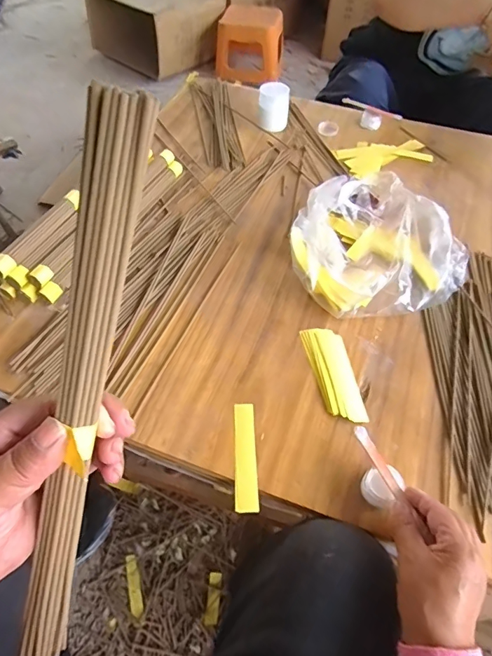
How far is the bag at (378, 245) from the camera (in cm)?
57.7
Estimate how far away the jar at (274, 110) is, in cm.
81.2
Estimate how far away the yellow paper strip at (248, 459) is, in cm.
44.8
